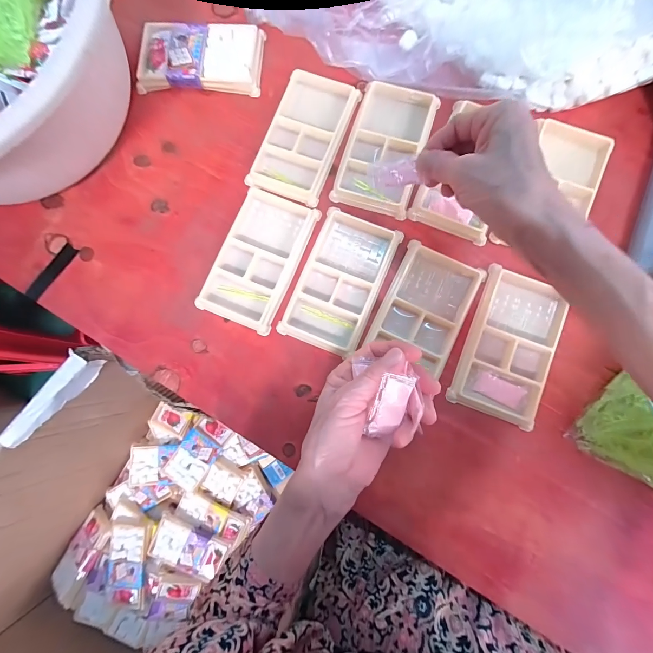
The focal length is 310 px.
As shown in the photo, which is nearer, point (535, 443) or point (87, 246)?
point (535, 443)

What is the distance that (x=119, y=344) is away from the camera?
1.051 feet

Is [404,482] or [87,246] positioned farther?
[87,246]

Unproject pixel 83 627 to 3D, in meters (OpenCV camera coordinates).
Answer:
(-0.454, 0.561, 0.587)

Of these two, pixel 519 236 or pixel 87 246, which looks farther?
pixel 87 246

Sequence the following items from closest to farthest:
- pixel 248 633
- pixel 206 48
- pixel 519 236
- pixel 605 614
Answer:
pixel 519 236 → pixel 248 633 → pixel 605 614 → pixel 206 48

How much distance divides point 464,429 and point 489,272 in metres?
0.15

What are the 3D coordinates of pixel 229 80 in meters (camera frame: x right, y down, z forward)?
(-0.105, -0.267, 0.341)

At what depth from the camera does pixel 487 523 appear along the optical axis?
279mm

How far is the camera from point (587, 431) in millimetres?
280

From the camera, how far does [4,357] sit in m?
0.75

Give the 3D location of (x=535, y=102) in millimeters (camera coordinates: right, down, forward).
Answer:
(216, -231, 324)

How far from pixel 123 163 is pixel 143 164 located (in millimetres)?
23

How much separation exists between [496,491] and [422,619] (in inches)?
5.14

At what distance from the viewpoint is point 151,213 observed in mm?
337

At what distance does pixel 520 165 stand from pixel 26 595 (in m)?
0.92

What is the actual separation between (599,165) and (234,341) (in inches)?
15.77

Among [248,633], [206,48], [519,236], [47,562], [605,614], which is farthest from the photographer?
[47,562]

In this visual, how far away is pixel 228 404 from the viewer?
30.2 cm

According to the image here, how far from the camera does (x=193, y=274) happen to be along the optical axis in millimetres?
326

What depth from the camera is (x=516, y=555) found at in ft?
0.91

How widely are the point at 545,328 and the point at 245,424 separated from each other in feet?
0.98

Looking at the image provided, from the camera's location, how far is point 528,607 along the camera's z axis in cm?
27.0
